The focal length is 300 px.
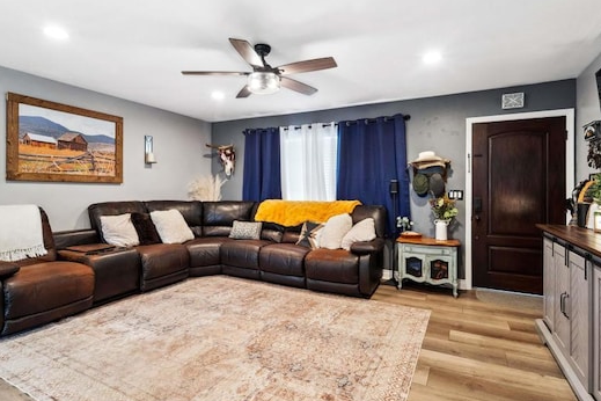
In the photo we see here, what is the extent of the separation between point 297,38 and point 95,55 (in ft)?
6.46

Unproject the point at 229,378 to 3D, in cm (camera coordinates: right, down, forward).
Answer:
(-45, 114, 197)

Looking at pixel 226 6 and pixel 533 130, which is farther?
pixel 533 130

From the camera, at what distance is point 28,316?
2.58 meters

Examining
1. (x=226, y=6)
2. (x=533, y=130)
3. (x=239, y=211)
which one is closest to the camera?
(x=226, y=6)

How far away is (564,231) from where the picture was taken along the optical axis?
7.05 feet

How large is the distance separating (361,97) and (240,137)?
237 cm

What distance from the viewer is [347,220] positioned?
400 cm

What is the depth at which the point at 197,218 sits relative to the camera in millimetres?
5009

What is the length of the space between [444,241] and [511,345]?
1.41 metres

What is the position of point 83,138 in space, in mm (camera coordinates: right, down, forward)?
(-2732, -789, 3934)

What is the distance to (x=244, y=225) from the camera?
464cm

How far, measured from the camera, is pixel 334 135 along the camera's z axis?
15.1 feet

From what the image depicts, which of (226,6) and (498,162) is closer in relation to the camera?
(226,6)

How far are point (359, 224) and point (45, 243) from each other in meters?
3.48

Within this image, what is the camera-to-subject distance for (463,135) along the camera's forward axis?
3.81m

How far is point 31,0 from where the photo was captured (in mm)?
2098

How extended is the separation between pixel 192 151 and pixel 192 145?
102 millimetres

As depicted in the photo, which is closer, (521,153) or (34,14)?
(34,14)

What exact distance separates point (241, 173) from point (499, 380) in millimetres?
4559

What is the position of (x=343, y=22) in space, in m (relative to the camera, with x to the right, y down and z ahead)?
(0.33, -1.34, 2.26)

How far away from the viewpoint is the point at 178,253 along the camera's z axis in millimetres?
3918

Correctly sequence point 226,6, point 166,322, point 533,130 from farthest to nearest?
point 533,130
point 166,322
point 226,6
